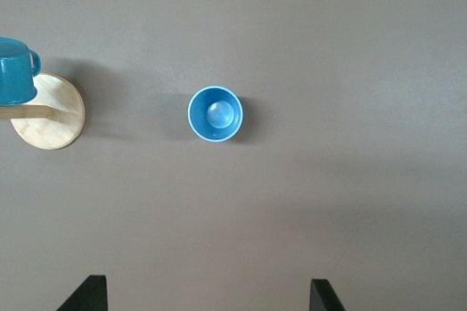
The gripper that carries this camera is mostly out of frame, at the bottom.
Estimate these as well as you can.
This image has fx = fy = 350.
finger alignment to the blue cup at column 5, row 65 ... 28 centimeters to the left, 17 centimeters up.
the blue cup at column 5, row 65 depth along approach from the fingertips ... 29 centimeters.
